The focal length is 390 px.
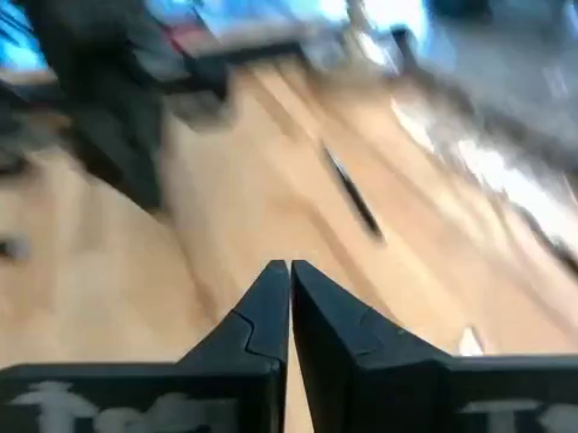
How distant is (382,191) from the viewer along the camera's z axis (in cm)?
36.4

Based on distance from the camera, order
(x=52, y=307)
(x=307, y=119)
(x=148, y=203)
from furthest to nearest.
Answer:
(x=307, y=119) > (x=52, y=307) > (x=148, y=203)

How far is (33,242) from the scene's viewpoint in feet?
1.038

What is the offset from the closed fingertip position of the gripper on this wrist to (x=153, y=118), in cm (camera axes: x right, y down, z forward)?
(-9.3, -8.4, 14.8)

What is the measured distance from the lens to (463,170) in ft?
1.272

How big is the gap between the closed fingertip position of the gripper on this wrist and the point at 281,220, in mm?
228

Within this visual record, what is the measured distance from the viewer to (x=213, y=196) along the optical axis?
36.1cm

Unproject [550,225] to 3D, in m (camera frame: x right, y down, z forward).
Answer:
(0.211, 0.007, 0.332)

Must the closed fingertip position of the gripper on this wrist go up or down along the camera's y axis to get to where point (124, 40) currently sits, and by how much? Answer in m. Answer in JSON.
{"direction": "up", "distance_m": 0.132}

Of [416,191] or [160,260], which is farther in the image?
[416,191]

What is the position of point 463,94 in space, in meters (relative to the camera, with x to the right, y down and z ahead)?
(0.204, -0.144, 0.476)

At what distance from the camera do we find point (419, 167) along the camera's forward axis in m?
0.392

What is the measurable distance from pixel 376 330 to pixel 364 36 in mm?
497

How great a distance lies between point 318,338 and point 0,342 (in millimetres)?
269

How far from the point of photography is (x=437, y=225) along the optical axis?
33.3 cm

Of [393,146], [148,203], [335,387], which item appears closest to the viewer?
[335,387]

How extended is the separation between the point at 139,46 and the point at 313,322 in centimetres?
24.6

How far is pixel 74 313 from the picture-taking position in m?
0.267

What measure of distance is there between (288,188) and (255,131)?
10.8cm

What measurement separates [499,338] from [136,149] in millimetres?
262

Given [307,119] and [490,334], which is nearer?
[490,334]

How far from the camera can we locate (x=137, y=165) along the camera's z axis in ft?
0.805

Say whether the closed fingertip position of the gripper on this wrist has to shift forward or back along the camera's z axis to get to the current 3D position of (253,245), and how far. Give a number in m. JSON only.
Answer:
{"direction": "forward", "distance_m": 0.206}

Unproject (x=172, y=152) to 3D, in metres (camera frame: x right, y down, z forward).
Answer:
(-0.126, -0.070, 0.415)

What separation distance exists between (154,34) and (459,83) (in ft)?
1.229

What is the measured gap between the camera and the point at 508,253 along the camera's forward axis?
0.311 meters
